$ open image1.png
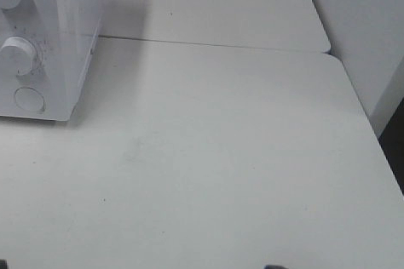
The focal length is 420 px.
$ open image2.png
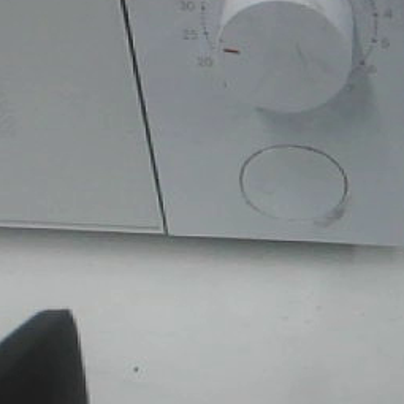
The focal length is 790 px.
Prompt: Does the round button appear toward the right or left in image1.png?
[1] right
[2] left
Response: [2]

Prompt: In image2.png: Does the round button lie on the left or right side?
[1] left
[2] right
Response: [2]

